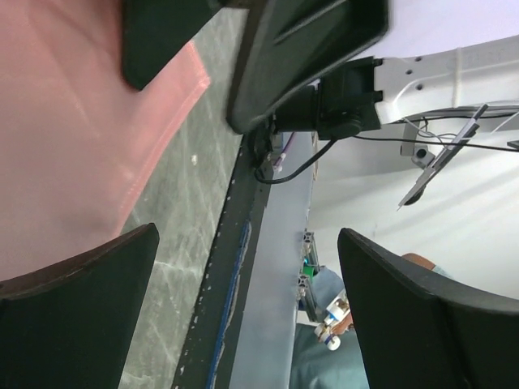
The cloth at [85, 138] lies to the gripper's left.
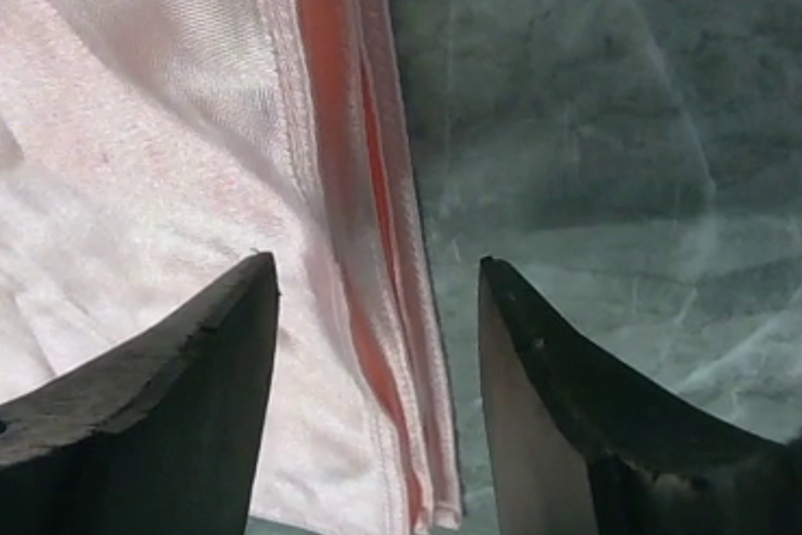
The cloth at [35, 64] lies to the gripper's left.
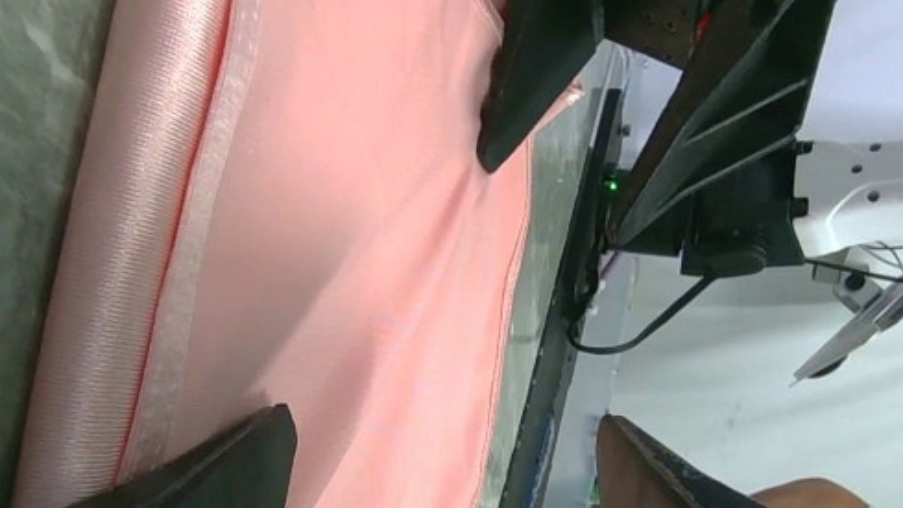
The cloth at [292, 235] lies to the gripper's left.
